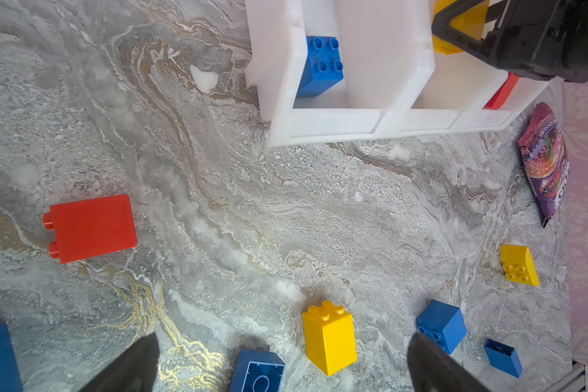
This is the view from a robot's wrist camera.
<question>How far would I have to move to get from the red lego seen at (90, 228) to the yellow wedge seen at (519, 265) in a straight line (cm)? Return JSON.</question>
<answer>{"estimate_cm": 52.1}</answer>
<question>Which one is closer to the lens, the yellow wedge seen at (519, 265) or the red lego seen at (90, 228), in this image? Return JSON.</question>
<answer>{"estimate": "red lego"}</answer>
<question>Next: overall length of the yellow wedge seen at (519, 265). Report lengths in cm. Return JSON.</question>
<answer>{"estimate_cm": 5.7}</answer>
